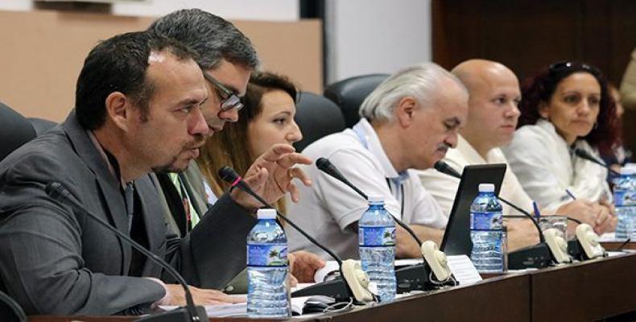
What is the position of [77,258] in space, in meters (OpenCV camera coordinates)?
(-0.44, 0.18, 4.34)

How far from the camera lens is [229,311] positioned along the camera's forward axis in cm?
430

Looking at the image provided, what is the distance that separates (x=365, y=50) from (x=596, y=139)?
1979 mm

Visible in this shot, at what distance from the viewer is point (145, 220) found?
5.06 meters

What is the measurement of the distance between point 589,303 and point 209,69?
124 centimetres

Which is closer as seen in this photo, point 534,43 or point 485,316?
point 485,316

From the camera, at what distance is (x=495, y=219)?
6038 mm

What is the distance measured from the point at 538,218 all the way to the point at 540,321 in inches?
49.1

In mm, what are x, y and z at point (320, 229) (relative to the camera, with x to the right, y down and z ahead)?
(9, 208, 7188)

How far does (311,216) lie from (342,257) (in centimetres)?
18

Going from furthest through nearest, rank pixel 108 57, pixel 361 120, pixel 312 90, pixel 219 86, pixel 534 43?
pixel 534 43
pixel 312 90
pixel 361 120
pixel 219 86
pixel 108 57

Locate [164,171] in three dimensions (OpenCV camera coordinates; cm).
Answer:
(-32, 2, 486)

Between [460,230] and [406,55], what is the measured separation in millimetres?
6567

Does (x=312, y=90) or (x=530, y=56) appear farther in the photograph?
(x=530, y=56)

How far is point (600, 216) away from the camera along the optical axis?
808 centimetres

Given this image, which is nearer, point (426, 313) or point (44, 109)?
point (426, 313)

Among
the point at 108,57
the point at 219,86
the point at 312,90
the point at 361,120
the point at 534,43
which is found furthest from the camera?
the point at 534,43

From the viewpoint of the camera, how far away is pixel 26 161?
447cm

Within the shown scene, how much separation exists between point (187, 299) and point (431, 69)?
13.2 feet

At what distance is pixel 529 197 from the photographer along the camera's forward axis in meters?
9.32

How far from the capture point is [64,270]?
13.9 feet

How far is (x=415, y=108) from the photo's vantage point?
24.7 feet

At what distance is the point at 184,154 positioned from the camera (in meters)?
4.86
